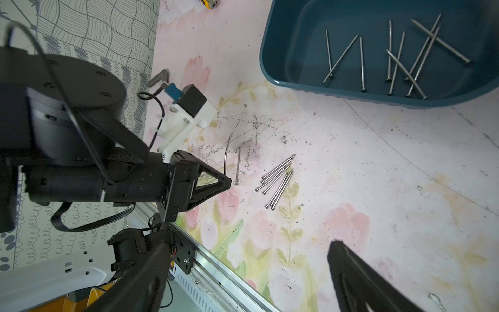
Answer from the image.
The axial distance from the jaws to the box at (272, 64) is 0.24 metres.
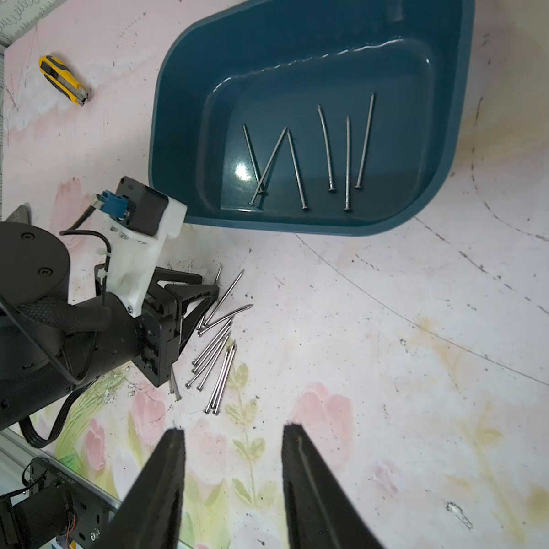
The axial distance from the jaws to the storage box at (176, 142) is 0.28 metres.
